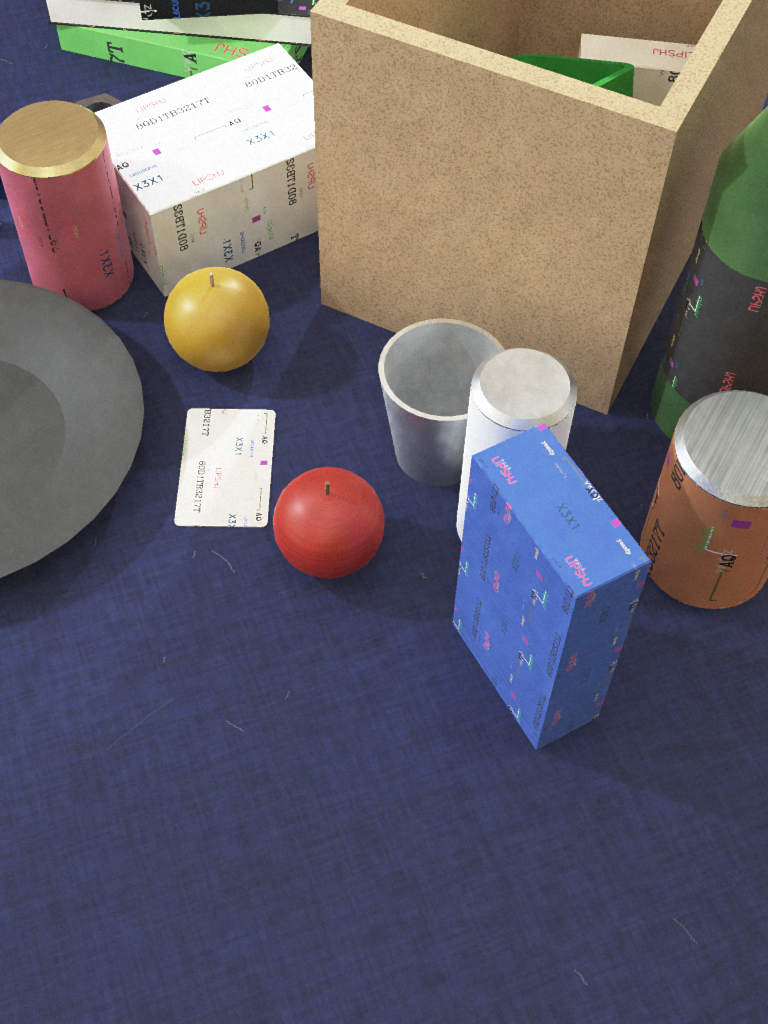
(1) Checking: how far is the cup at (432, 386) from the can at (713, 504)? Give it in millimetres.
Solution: Around 200 mm.
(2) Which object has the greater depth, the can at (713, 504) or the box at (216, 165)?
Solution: The box lies farther out.
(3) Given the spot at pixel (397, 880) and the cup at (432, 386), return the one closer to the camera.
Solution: The spot at pixel (397, 880) is nearer.
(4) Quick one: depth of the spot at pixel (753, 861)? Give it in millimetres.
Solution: The spot at pixel (753, 861) sits about 664 mm away.
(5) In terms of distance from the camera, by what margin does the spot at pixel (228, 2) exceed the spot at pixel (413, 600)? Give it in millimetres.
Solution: It's 198 mm farther away.
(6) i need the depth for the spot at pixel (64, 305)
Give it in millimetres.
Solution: That's 835 mm.
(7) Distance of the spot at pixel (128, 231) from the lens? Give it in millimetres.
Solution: Its depth is about 875 mm.
